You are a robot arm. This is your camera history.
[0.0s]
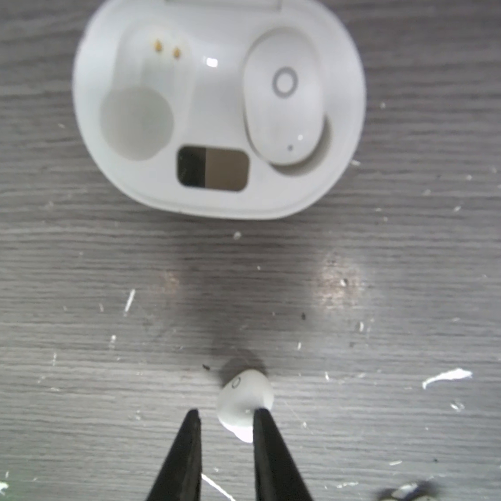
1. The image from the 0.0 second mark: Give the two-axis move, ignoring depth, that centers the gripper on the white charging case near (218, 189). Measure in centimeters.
0.1 centimeters left, 7.0 centimeters up.
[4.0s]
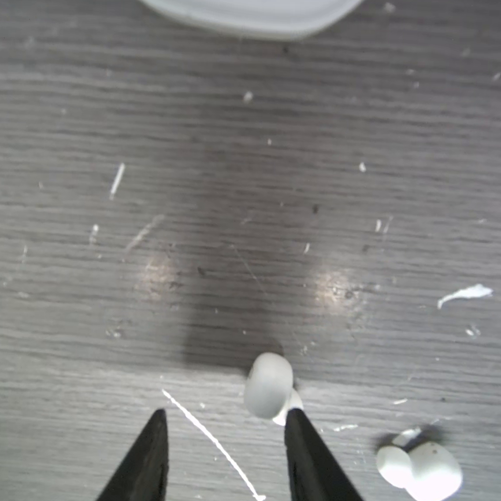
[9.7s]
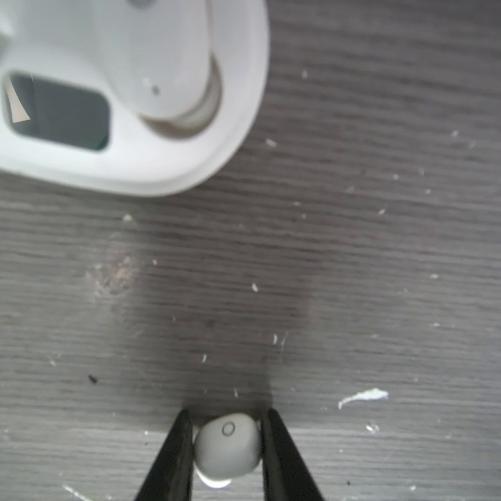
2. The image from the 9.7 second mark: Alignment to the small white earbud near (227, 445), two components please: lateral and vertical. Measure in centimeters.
0.1 centimeters right, 0.1 centimeters down.
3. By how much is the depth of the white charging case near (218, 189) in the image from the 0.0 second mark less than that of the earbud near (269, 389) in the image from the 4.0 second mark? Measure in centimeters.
3.2 centimeters.
